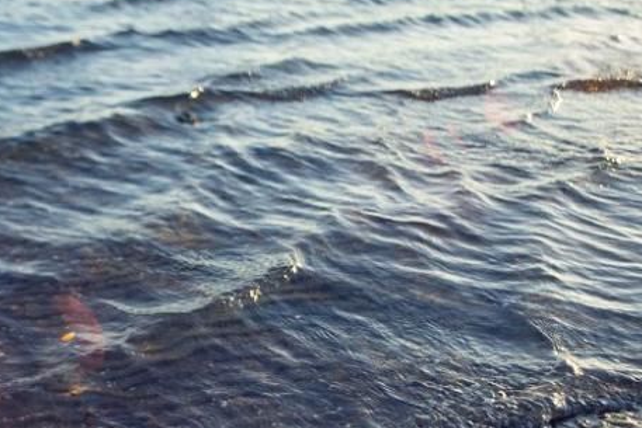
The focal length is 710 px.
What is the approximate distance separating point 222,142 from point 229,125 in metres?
0.89

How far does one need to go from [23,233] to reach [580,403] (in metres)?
5.39

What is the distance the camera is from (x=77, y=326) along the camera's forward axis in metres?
5.51

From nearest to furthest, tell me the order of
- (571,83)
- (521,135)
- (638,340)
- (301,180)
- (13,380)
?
(13,380) → (638,340) → (301,180) → (521,135) → (571,83)

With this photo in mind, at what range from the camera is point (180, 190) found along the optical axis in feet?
27.7

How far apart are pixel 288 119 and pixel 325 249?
4725mm

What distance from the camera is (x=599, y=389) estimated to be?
5009 millimetres

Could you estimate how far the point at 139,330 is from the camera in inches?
216

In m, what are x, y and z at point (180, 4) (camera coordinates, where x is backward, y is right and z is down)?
(-21.30, -4.24, -6.21)

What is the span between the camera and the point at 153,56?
15.2m

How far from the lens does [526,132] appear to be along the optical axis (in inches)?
435

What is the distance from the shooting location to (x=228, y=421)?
14.8 feet

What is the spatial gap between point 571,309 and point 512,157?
162 inches

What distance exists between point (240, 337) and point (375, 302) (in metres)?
1.26

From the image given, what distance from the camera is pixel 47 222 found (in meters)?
7.46

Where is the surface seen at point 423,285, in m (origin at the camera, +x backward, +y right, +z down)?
(-6.43, 0.86, 0.64)

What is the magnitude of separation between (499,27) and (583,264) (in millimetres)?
13643

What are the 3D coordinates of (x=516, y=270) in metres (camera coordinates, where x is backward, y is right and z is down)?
(-6.80, 1.71, 0.52)

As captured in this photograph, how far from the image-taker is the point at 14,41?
15723mm

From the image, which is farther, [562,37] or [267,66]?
[562,37]

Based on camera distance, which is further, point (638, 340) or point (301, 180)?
point (301, 180)

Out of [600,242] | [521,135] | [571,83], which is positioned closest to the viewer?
[600,242]
